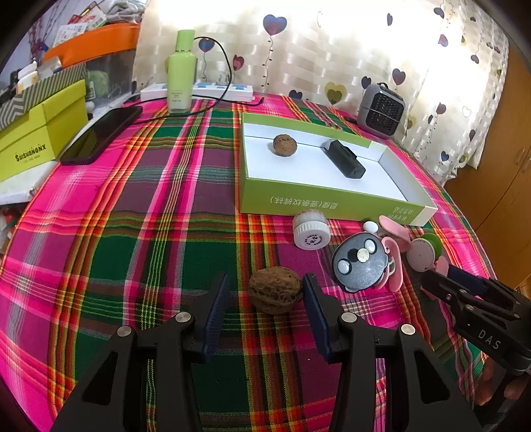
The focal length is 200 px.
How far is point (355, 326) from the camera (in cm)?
6.9
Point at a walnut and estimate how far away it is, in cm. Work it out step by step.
Location: (275, 290)
Edges: (248, 291), (302, 289)
Span in pixels = √((302 - 248)² + (291 - 289)²) = 54 px
Real span ≈ 3.0 cm
Distance = focal length · real span / span in pixels = 200 · 3.0 / 54 = 11.1 cm
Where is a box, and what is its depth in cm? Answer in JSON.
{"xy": [332, 199], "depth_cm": 16.1}
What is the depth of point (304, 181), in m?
0.21
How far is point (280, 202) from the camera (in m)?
0.16
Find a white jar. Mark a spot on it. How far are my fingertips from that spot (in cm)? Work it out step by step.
Where the fingertips would meet: at (264, 279), depth ≈ 13.1 cm
White jar: at (310, 233), depth ≈ 13.9 cm
Forward = object depth - fingertip depth = 13.9 - 13.1 = 0.8 cm
Right of the fingertips ≈ 3.1 cm
Down from the fingertips ≈ -3.0 cm
Distance = √(forward² + right² + down²) = √(0.8² + 3.1² + (-3.0)²) = 4.4 cm
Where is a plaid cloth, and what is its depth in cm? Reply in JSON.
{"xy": [133, 233], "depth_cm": 13.3}
